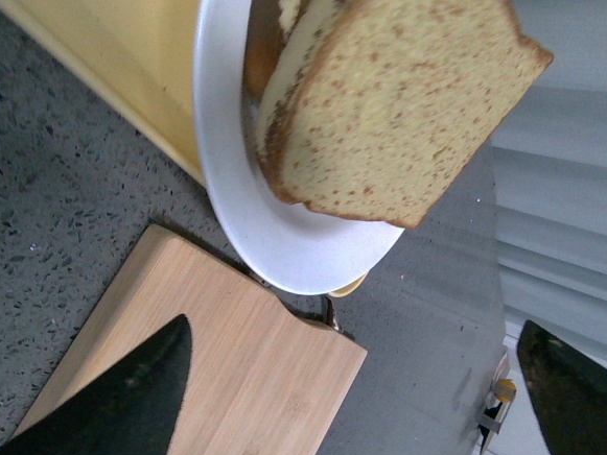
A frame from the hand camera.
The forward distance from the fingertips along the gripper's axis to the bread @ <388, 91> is 79 mm.
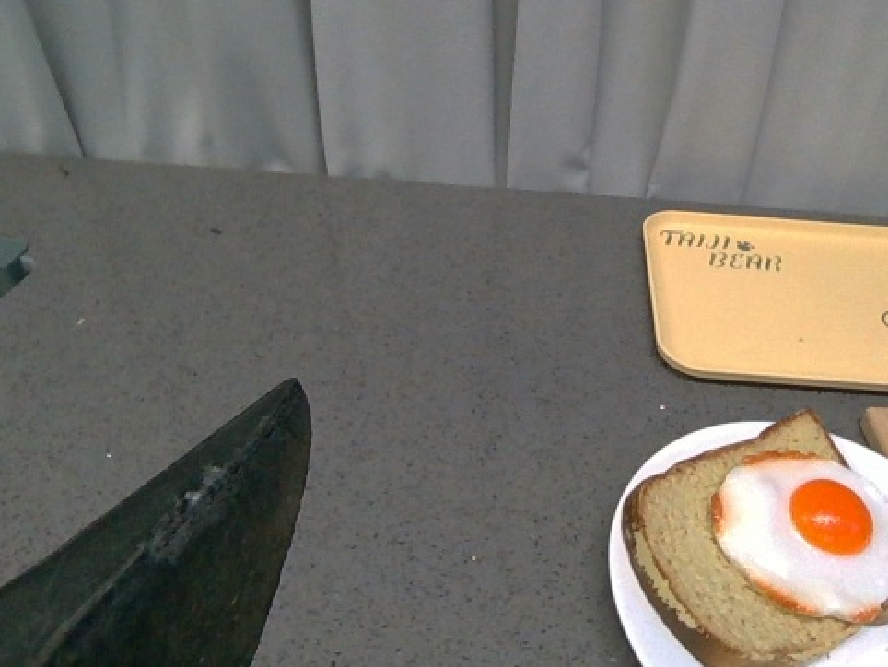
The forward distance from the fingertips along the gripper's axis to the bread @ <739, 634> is 113 mm.
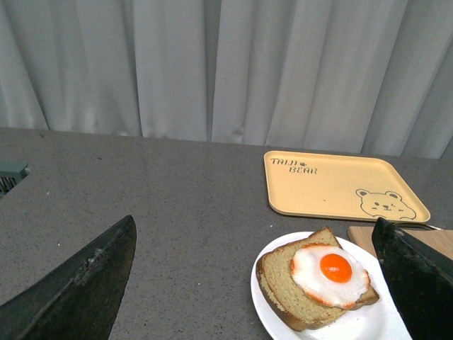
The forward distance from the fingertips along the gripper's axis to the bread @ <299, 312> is 114 mm.
